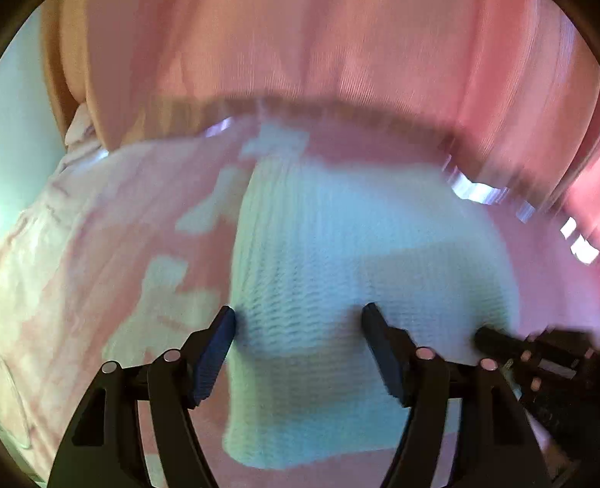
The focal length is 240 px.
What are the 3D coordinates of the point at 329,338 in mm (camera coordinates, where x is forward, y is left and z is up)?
(108, -15, -45)

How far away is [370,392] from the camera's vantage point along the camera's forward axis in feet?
0.312

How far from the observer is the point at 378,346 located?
0.091 m

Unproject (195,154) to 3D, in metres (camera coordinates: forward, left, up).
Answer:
(0.303, 0.152, 0.131)

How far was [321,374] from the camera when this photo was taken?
0.099m

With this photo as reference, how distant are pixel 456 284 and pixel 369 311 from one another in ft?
0.261

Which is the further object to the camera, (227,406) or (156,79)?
(156,79)

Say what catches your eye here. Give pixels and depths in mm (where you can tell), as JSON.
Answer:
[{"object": "white knit garment", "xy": [336, 246], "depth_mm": 143}, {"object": "pale wall", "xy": [15, 131]}, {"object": "pink curtain", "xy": [336, 54], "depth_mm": 255}]

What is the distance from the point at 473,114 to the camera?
273mm

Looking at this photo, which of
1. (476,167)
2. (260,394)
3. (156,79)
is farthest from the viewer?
(476,167)

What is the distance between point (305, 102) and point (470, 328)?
35.3 centimetres

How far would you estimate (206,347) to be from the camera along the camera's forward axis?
7.8 centimetres

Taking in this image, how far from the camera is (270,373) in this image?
0.099 m

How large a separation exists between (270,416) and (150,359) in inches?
4.44

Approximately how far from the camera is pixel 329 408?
0.297ft

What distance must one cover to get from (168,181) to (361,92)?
1.001 ft

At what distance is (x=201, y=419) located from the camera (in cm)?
11.8

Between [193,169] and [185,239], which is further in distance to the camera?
[193,169]
